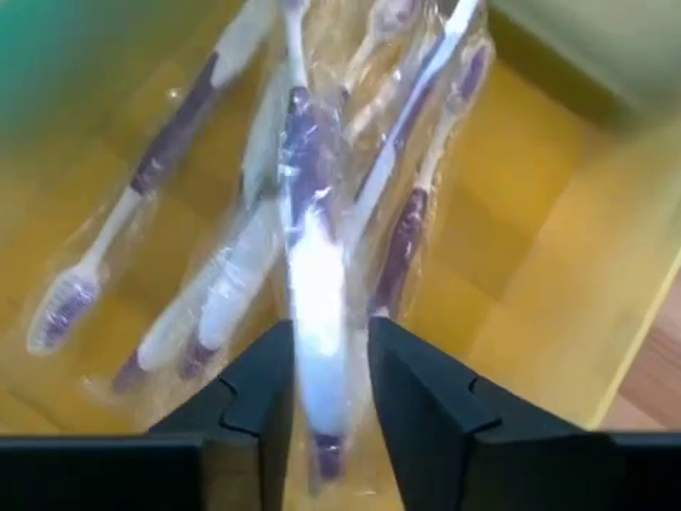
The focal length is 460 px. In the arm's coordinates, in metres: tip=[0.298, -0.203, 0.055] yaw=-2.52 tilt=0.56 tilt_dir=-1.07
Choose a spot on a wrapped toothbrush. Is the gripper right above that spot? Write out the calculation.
Wrapped toothbrush: at (314, 290)
Where the gripper would land: (333, 333)
Error right in the image ≈ -0.005 m
Error up in the image ≈ 0.011 m
Image right, in the arm's axes = (cos(yaw), sin(yaw)) = (cos(-2.52), sin(-2.52)) = (-0.813, -0.582)
Image up, in the arm's axes = (-sin(yaw), cos(yaw)) = (0.582, -0.813)
Move = error right × image right + error up × image up = -0.005 × (-0.813, -0.582) + 0.011 × (0.582, -0.813) = (0.010, -0.006) m
Goal = tip + move = (0.298, -0.203) + (0.010, -0.006) = (0.308, -0.209) m
Length of the move = √(0.010² + (-0.006)²) = 0.012 m
Lined up (within 0.02 m)? 0.012 < 0.02, so yes
